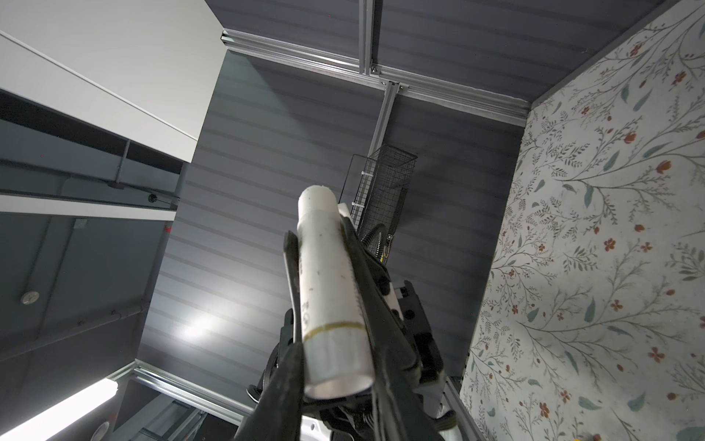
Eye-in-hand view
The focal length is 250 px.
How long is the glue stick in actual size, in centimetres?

8.9 centimetres

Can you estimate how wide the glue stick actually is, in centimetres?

2.4 centimetres

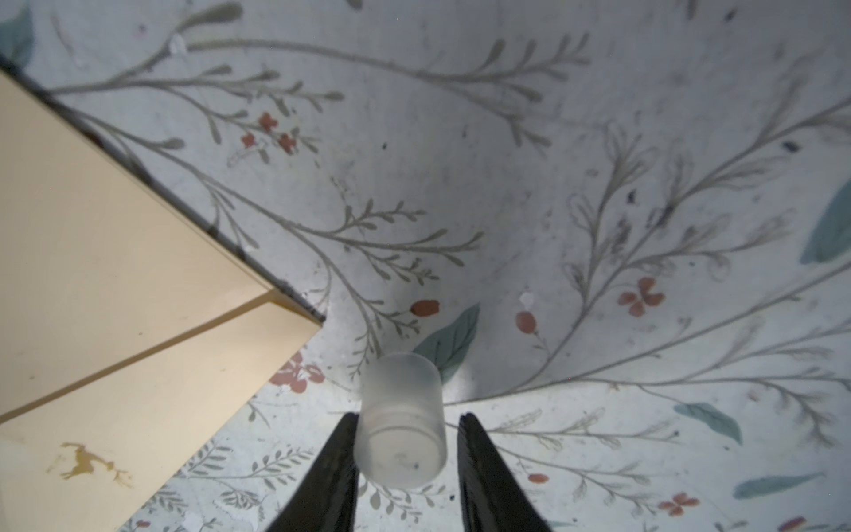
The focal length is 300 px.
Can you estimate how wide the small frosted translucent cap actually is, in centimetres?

2.3 centimetres

